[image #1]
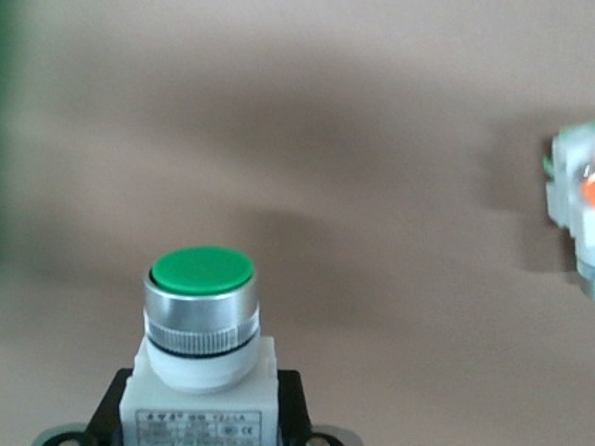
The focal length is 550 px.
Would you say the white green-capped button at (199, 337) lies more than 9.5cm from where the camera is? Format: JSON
{"estimate": true}
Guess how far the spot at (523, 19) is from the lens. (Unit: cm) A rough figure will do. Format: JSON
{"estimate_cm": 19}
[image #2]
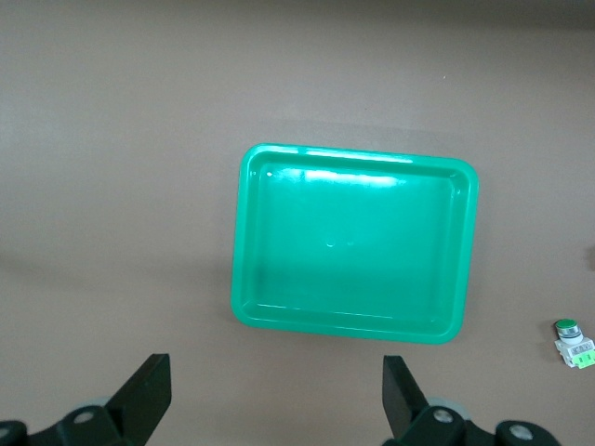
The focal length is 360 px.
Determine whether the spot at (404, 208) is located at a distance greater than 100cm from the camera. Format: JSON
{"estimate": false}
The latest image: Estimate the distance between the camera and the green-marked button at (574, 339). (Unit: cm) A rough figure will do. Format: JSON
{"estimate_cm": 51}
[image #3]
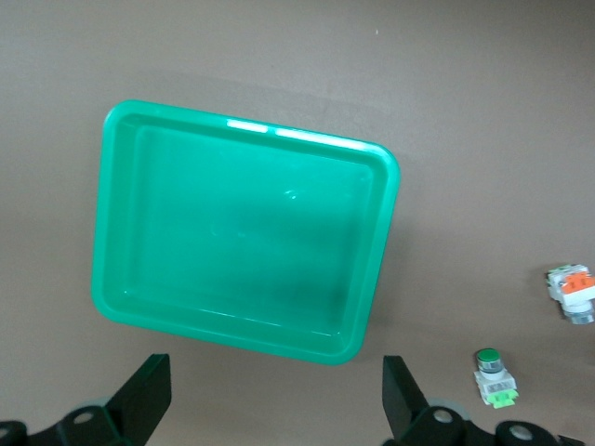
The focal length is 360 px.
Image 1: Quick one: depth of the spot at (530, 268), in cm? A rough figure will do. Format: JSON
{"estimate_cm": 23}
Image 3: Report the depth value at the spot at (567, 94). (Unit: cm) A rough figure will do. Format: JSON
{"estimate_cm": 39}
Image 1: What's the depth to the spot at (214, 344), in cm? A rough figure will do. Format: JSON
{"estimate_cm": 13}
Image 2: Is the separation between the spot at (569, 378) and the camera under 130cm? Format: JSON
{"estimate": true}
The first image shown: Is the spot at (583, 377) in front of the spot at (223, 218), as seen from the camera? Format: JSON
{"estimate": false}
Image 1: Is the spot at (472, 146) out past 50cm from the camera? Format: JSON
{"estimate": false}
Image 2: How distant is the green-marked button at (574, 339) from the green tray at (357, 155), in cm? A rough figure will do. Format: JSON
{"estimate_cm": 40}
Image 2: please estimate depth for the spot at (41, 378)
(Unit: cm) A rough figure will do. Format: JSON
{"estimate_cm": 57}
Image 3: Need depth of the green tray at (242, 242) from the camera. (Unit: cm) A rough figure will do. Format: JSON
{"estimate_cm": 44}
